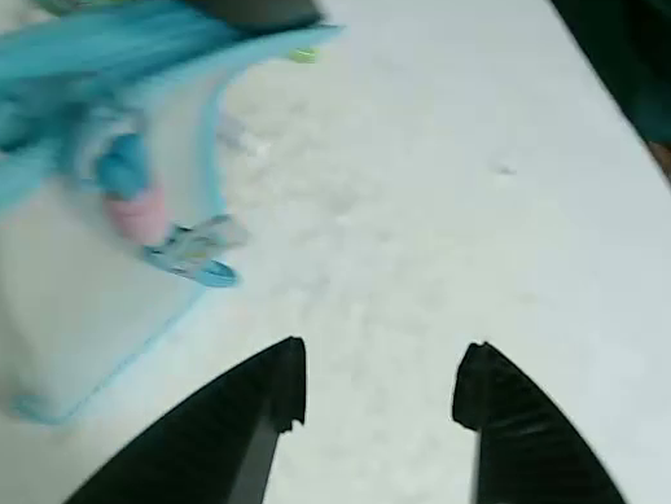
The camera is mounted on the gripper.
### Point x=109, y=421 vs point x=393, y=381: is the first one farther from the camera? Answer yes or no.
no

### Point x=315, y=437 vs point x=372, y=31: is the first one farther from the camera? Answer yes or no.
no

### Depth estimate for point x=337, y=429, please. Use millimeters.
~334 mm

### Estimate how far from the lens point x=27, y=21 is. Use millimeters.
~334 mm

### What is the Euclidean distance between point x=337, y=429 and point x=315, y=437? Use millimeters.
~14 mm

### Could you check if point x=345, y=496 is closer to the camera than 470 mm? Answer yes or no.
yes

### Can you measure point x=393, y=381 to point x=109, y=421? Use millimeters.
~161 mm

